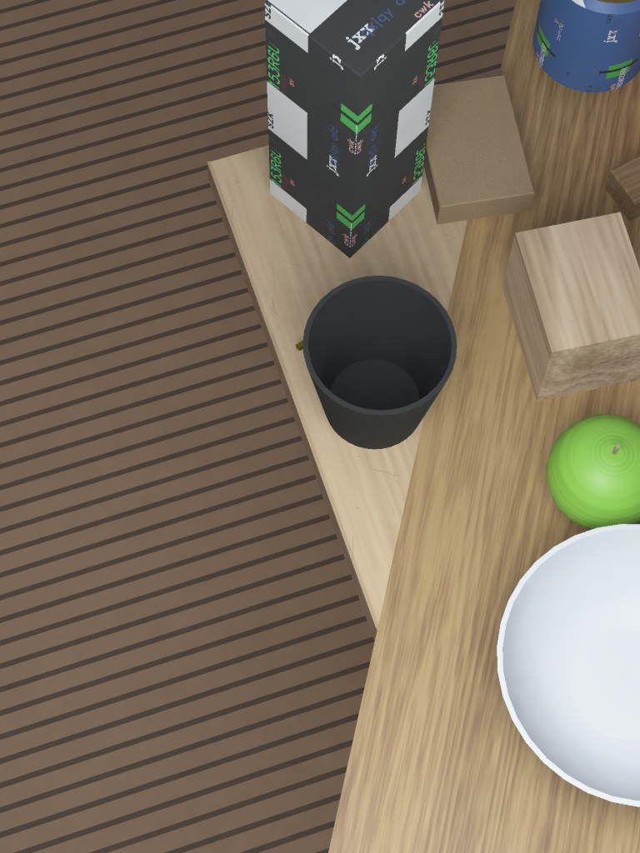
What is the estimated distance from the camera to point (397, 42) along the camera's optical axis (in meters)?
0.92

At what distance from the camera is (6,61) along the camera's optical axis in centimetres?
204.2

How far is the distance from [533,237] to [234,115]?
1.05 m

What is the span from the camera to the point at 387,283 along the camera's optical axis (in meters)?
1.00

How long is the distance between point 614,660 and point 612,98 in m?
0.38

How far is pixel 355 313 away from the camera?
3.355 feet

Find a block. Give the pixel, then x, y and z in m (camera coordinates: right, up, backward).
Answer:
(576, 305), at (0.147, 0.070, -1.008)

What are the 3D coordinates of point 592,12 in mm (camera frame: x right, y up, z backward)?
(165, 251, -1064)

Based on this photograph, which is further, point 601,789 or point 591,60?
point 591,60

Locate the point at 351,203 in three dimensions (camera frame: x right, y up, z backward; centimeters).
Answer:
(1.8, 13.2, -103.6)

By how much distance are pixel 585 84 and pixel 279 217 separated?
0.713 feet

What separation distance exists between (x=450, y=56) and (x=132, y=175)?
400 mm

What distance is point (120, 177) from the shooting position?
1.98m

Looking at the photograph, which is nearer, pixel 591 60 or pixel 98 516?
pixel 591 60

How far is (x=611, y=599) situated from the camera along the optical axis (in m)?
1.00

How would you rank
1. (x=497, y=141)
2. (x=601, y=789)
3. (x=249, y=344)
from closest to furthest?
(x=601, y=789) < (x=497, y=141) < (x=249, y=344)

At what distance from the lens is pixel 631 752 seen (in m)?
0.97

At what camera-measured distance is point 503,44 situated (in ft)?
6.75
